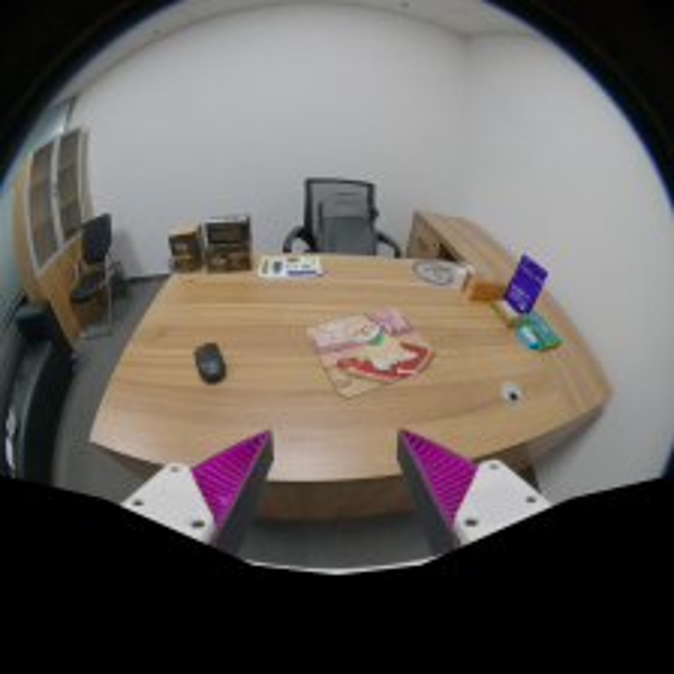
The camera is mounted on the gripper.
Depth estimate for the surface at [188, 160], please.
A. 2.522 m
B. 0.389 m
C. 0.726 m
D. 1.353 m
D. 1.353 m

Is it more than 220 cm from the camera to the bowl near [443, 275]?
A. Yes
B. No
B. No

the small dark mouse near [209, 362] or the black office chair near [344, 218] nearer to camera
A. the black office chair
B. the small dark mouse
B. the small dark mouse

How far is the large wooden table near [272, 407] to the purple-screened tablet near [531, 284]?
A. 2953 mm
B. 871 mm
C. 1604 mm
B. 871 mm

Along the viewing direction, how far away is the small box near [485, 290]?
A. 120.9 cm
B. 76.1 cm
B. 76.1 cm

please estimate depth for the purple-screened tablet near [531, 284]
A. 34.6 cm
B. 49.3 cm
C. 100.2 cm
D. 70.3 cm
D. 70.3 cm

